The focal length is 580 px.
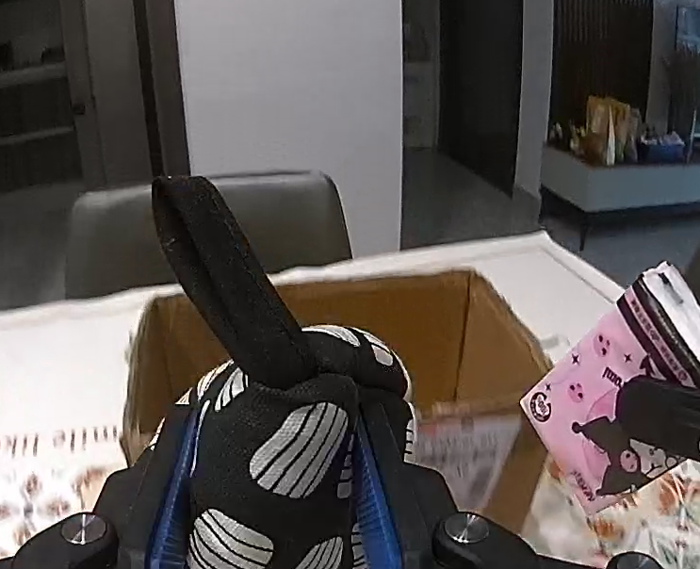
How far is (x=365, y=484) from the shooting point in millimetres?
92

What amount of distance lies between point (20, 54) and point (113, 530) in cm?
371.4

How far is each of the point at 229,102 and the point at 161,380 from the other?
45.68 inches

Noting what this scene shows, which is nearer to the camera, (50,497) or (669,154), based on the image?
(50,497)

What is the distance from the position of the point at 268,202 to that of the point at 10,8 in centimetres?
316.2

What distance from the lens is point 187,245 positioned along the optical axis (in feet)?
0.266

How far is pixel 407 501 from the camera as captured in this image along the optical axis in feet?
0.272

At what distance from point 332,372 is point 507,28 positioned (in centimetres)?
309.5

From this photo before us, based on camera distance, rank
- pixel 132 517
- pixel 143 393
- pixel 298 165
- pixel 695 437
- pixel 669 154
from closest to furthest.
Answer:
pixel 132 517 < pixel 695 437 < pixel 143 393 < pixel 298 165 < pixel 669 154

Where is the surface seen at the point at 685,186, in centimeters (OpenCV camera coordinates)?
(165.7, -46.3, 246.9)

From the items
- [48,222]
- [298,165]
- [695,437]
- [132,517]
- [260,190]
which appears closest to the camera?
[132,517]

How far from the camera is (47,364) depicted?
547 millimetres

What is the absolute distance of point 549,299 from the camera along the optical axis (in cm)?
67.6

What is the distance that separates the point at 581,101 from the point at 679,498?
2.560 metres

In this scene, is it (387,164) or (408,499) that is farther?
(387,164)

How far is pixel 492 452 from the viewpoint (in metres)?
0.296

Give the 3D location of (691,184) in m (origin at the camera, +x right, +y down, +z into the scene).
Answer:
(1.708, -0.476, 2.480)

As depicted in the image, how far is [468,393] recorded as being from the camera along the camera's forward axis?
1.431 ft

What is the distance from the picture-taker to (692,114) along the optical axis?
2.462 metres

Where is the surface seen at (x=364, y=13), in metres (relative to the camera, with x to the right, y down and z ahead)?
(0.052, -0.695, 1.382)

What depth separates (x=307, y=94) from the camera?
4.720 ft

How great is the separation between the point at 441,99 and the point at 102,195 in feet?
10.809

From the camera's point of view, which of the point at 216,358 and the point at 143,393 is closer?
the point at 143,393
